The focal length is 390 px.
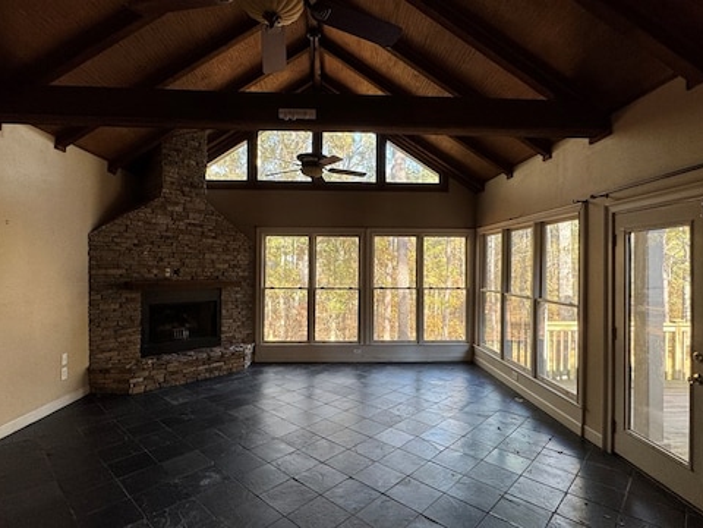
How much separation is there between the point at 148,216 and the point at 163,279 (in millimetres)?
880

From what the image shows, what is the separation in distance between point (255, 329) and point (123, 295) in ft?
6.88

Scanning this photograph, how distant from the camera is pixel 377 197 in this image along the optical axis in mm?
6613

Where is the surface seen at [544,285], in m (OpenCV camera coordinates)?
(2.37, 0.26, 4.78)

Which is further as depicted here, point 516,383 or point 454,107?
point 516,383

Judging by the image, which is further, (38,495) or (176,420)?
(176,420)

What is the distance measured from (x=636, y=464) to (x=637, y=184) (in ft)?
7.43

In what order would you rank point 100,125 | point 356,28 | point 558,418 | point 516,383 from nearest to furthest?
point 356,28, point 100,125, point 558,418, point 516,383

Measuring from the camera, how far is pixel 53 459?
3189mm

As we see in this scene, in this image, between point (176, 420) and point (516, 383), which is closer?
point (176, 420)

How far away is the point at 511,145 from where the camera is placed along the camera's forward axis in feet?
16.2

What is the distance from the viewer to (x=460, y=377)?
5694 mm

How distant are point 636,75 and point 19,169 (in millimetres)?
5580

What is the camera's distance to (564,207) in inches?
163

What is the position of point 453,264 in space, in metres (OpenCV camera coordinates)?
(1.76, 0.01, 6.71)

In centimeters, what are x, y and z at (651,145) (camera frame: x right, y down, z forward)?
(234, -92, 304)

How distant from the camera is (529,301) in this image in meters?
4.99

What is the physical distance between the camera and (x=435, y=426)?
393cm

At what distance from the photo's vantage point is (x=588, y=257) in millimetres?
3817

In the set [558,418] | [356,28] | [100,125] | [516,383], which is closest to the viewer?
[356,28]

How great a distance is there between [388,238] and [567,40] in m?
3.97

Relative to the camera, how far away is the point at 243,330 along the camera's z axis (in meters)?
6.26

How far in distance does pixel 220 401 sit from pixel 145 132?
3579 millimetres
